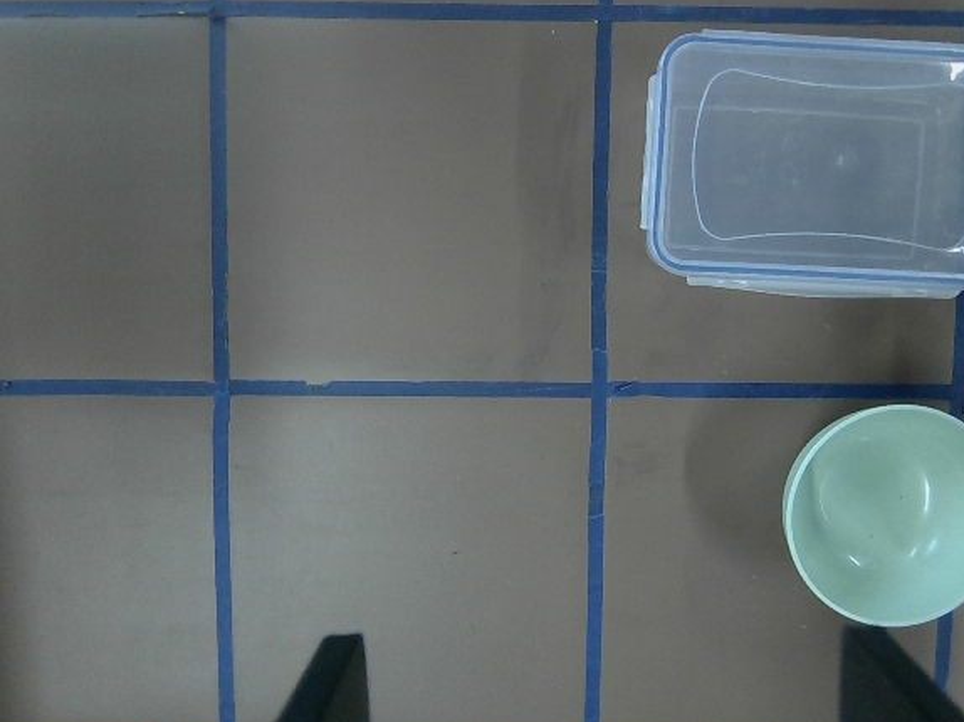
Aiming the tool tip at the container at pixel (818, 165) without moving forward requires 0.142 metres right and 0.138 metres up.
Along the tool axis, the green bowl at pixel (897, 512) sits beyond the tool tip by 0.349 metres.
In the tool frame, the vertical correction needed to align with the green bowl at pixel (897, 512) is 0.078 metres down.
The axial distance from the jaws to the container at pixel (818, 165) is 0.293 metres.
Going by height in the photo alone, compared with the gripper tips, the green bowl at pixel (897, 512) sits higher.
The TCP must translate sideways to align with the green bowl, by 0.222 metres right.
